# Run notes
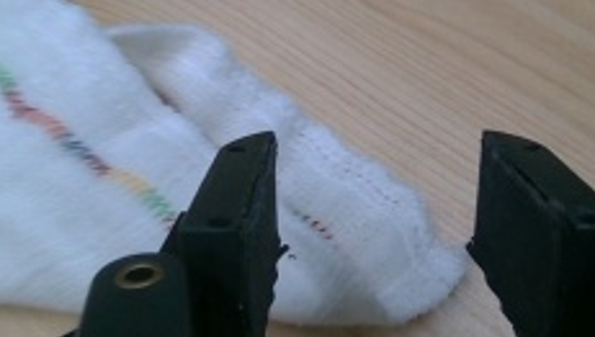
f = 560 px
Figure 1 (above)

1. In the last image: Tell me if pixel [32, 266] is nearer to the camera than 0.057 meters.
nope
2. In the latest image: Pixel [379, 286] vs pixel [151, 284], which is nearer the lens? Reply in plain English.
Checking pixel [379, 286] against pixel [151, 284], the one with less depth is pixel [151, 284].
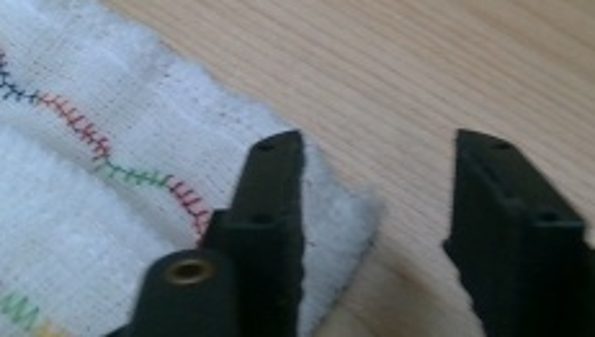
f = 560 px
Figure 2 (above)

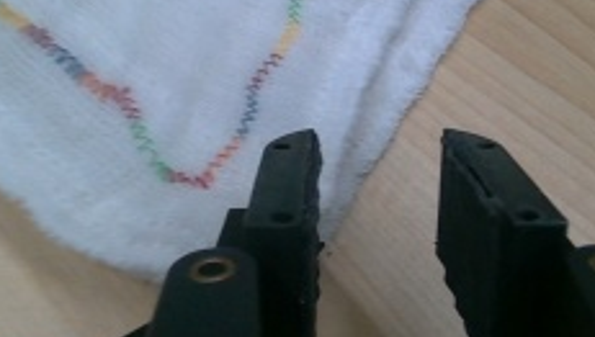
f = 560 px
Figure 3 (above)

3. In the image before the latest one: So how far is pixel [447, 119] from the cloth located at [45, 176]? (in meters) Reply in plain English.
The vector from pixel [447, 119] to the cloth located at [45, 176] has a length of 0.093 meters.
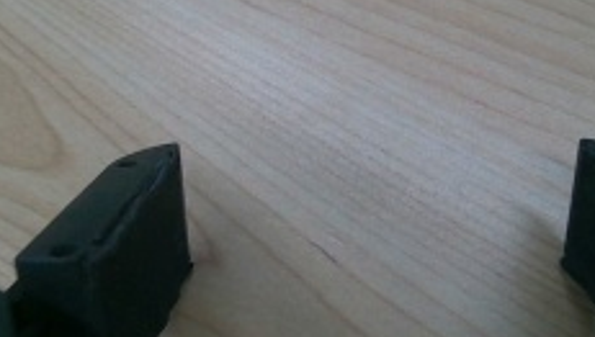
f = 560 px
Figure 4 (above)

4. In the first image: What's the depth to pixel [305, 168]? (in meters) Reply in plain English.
The camera's distance to pixel [305, 168] comes out to 0.164 meters.
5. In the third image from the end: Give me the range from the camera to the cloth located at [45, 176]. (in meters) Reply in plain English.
In camera coordinates, the cloth located at [45, 176] has a depth of 0.094 meters.
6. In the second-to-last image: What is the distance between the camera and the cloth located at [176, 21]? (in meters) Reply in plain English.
The distance between the lens and the cloth located at [176, 21] is 0.159 meters.
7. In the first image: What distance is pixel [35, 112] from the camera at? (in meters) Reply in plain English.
The depth of pixel [35, 112] is 0.156 meters.
